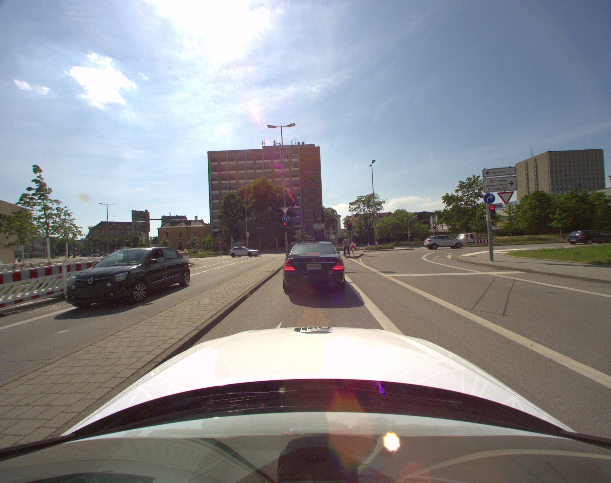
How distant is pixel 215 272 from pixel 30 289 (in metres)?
8.14

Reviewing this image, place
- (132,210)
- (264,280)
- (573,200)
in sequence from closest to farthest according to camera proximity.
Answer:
(264,280), (132,210), (573,200)

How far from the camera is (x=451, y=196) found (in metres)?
52.1

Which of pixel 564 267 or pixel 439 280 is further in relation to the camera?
pixel 564 267

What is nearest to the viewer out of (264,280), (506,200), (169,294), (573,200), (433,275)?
(169,294)

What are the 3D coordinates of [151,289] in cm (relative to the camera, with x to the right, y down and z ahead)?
(-472, 144, 682)

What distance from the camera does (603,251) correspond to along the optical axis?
11.7 metres

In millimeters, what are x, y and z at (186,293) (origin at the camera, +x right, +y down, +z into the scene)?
(-3864, 1659, 7150)

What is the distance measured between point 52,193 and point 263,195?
159ft

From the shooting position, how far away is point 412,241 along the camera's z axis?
52.8m

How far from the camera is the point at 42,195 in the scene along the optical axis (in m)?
11.4

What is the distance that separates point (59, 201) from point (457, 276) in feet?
63.5

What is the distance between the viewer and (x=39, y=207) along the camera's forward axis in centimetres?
1146

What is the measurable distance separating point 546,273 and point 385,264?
6.92 m

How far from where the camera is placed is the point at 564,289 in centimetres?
648

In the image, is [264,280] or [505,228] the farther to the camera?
[505,228]

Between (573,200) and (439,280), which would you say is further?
(573,200)

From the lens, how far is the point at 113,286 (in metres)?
6.36

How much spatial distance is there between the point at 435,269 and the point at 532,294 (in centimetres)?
537

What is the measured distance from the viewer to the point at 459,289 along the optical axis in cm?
680

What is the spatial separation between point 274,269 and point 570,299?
10148 millimetres

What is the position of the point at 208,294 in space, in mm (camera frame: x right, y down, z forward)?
(-2758, 1464, 6240)

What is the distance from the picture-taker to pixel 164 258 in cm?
827
